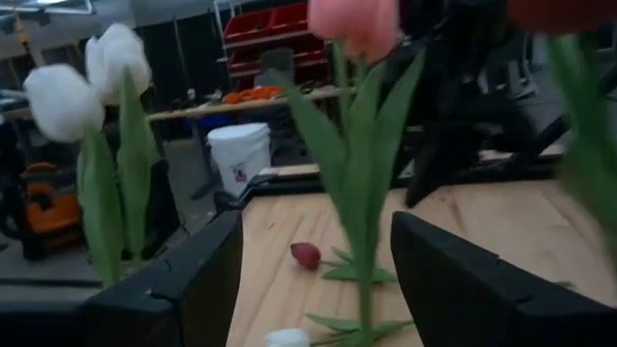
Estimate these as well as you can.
[request] Tell me if pixel (379, 328) is beyond 0.2 metres from the camera. Reply YES or NO.
[reply] YES
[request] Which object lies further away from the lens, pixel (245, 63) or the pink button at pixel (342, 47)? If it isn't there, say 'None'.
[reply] None
[request] Give the pixel coordinates of the white bucket. If it isn't there, say 'None'.
[reply] (239, 153)
[request] Where in the image can you see any blooms? If it isn't there, say 'None'.
[reply] (351, 3)
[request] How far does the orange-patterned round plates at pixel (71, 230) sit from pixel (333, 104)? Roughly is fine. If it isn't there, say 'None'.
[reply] None
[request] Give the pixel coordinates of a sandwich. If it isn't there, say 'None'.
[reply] None
